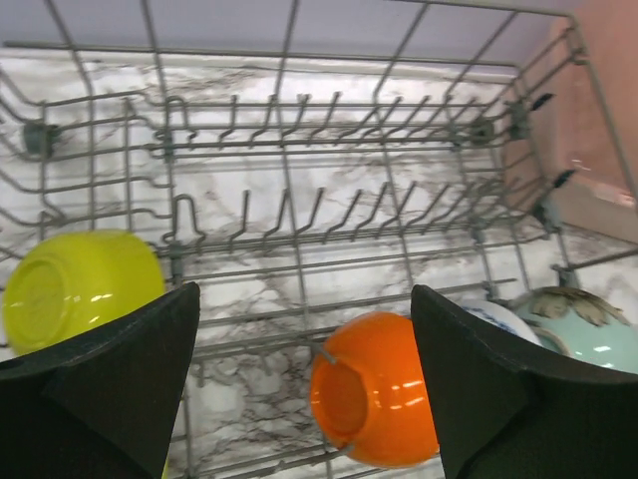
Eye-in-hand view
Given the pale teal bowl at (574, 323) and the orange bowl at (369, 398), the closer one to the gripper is the orange bowl.
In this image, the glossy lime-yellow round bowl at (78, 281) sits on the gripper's left.
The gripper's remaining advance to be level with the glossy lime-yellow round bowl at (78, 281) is 59 millimetres.
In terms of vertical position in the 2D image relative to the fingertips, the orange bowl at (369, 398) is further down.
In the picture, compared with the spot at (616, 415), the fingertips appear higher.
